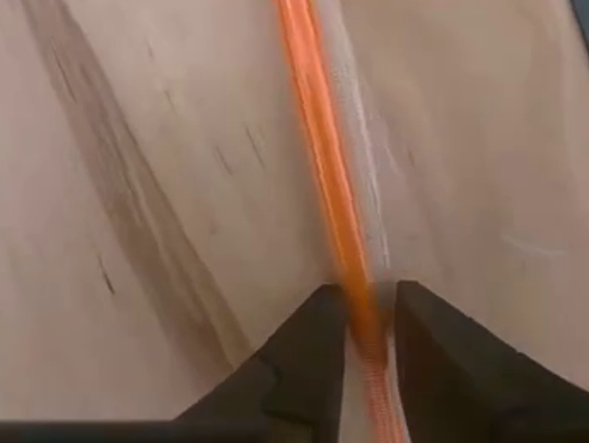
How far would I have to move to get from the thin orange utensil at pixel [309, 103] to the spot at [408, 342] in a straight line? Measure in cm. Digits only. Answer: 4
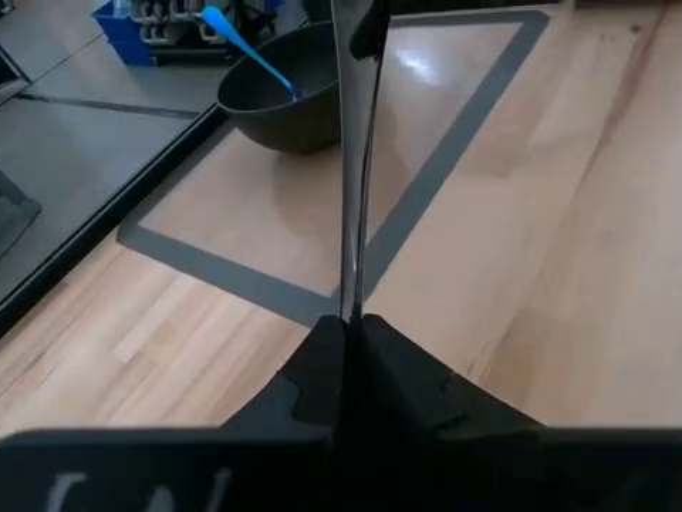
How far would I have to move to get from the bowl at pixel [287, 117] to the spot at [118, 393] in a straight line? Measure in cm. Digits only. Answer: 25
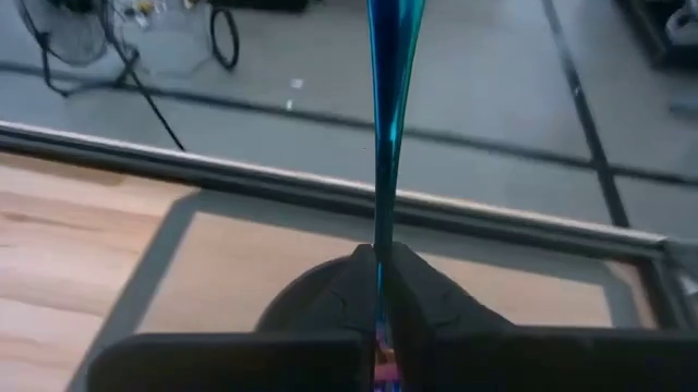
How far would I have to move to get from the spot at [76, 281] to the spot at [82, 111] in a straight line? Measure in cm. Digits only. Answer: 172
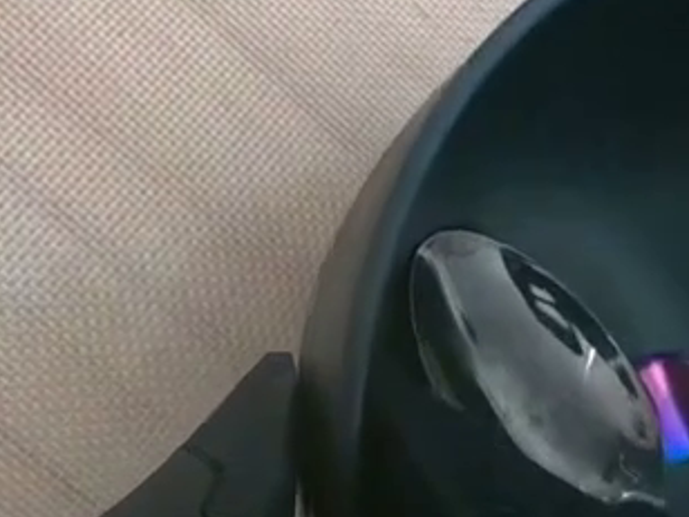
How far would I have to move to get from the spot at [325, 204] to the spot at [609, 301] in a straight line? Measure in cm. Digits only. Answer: 6
